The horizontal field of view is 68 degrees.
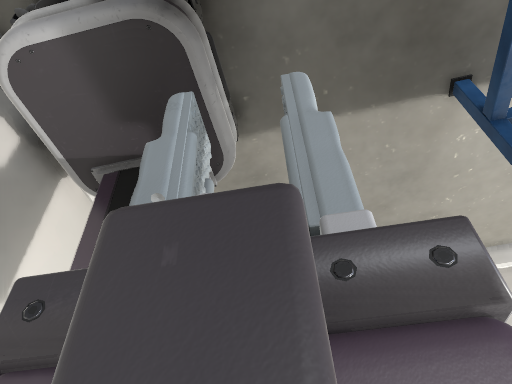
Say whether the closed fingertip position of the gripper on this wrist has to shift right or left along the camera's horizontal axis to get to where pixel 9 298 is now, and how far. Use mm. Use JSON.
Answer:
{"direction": "left", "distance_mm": 46}

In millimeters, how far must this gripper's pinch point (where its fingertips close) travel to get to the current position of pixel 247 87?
898

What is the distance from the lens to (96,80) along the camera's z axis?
719mm

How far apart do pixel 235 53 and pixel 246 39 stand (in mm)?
45

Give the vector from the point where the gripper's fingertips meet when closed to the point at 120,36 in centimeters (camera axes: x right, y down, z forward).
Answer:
(-23.3, -24.1, 50.9)

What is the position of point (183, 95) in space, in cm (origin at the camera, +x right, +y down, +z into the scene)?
(-2.8, -3.7, 14.4)

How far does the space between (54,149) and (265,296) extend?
2.969 feet

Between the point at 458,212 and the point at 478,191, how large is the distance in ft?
0.37

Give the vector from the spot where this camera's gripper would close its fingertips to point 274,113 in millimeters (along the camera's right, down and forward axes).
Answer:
(58, -192, 924)

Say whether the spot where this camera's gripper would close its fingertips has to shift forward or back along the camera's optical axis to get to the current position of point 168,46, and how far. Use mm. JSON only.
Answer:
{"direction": "forward", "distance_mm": 526}

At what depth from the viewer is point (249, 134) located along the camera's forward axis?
112.6cm

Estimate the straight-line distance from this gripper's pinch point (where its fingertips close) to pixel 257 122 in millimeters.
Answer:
958

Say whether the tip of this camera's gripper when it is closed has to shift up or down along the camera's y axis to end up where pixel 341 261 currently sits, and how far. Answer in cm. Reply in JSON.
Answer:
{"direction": "down", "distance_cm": 4.5}

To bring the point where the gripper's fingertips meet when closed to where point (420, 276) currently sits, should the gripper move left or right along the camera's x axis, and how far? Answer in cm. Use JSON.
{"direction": "right", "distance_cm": 3.4}

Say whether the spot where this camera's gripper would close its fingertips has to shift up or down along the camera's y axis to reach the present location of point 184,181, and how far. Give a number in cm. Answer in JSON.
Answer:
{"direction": "down", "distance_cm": 2.9}

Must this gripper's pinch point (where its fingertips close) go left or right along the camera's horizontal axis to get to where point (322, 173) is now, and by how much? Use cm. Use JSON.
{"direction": "right", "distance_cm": 2.3}

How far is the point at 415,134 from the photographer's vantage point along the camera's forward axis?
3.800 feet

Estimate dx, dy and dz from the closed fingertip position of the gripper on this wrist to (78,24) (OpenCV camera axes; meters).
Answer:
(-0.299, -0.255, 0.493)

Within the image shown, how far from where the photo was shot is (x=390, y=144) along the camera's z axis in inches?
46.48

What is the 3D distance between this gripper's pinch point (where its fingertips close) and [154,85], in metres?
0.63
